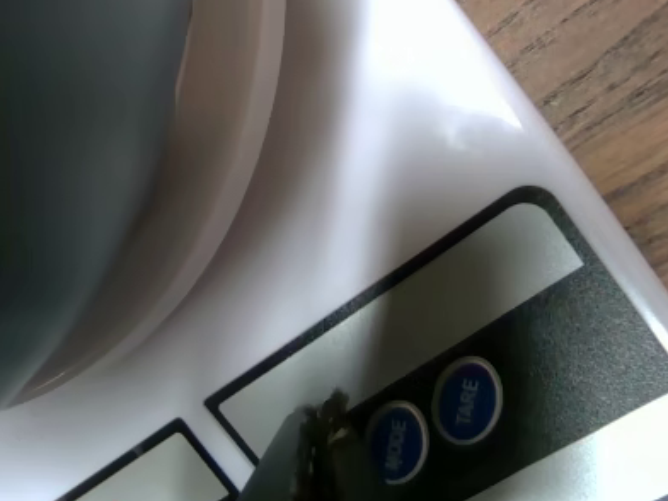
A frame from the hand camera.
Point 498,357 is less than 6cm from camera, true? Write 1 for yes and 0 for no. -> 0
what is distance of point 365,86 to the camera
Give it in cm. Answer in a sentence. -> Point 365,86 is at a depth of 8.7cm.
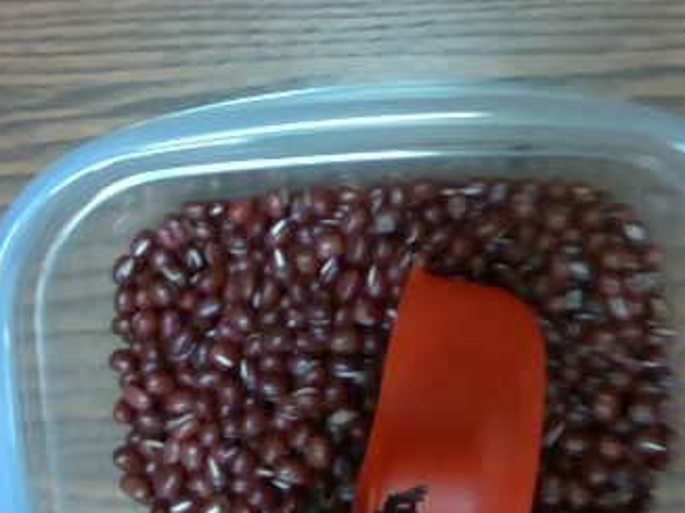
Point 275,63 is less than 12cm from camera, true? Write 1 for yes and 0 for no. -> 0
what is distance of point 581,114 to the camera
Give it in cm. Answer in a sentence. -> Point 581,114 is at a depth of 18.7cm.
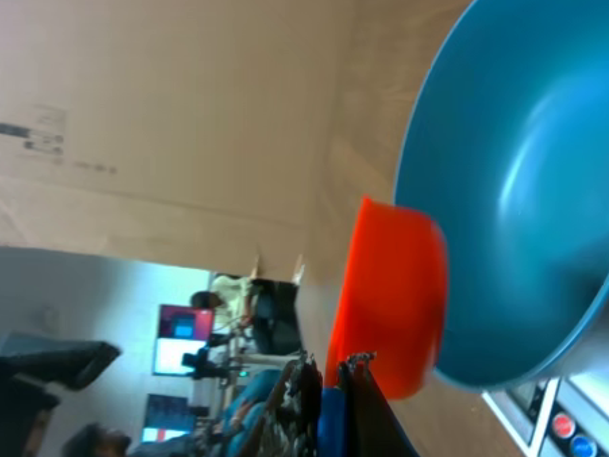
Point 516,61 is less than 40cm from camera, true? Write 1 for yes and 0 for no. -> 1
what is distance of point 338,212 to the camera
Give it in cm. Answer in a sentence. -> Point 338,212 is at a depth of 79.3cm.
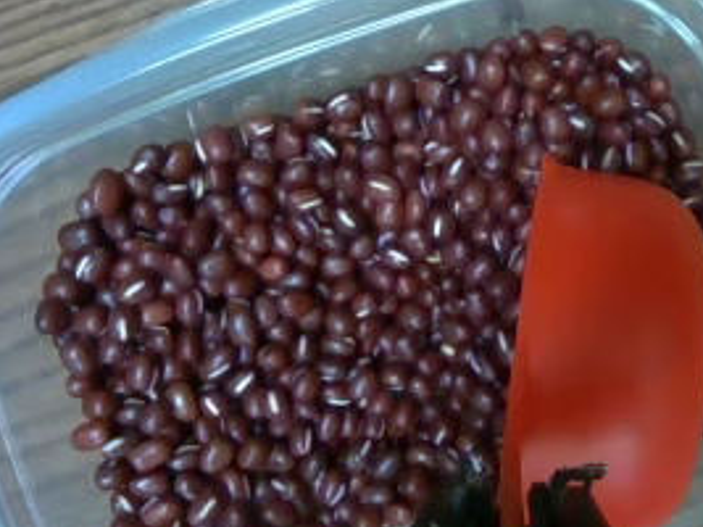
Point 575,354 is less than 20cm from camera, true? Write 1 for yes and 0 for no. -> 1
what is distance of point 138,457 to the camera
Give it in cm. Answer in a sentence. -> Point 138,457 is at a depth of 18.2cm.
